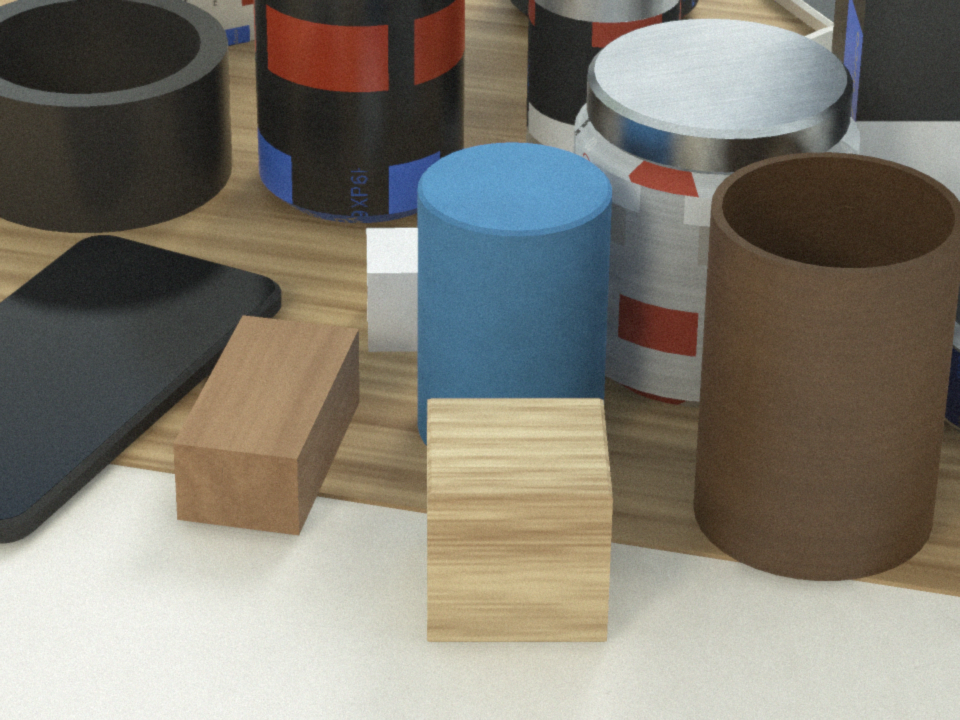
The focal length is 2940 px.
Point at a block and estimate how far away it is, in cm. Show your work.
Location: (267, 425)
Edges: (200, 393), (335, 455)
Size in the image = sqrt((335 - 200)^2 + (455 - 393)^2) = 149 px
True size: about 4.5 cm
Depth = focal length * true size / size in the image = 2940 * 4.5 / 149 = 88.8 cm
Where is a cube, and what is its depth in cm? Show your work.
Location: (518, 520)
Edges: (520, 399), (520, 641)
Size in the image = 641 - 399 = 242 px
True size: about 6.8 cm
Depth = focal length * true size / size in the image = 2940 * 6.8 / 242 = 82.6 cm
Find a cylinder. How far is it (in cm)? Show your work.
Location: (512, 275)
Edges: (514, 143), (515, 398)
Size in the image = sqrt((515 - 514)^2 + (398 - 143)^2) = 255 px
True size: about 7.7 cm
Depth = focal length * true size / size in the image = 2940 * 7.7 / 255 = 88.8 cm
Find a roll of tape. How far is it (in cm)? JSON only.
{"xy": [117, 134], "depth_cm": 98.1}
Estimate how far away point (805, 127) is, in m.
0.863
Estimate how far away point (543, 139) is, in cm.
102.5
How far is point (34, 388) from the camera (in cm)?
89.8
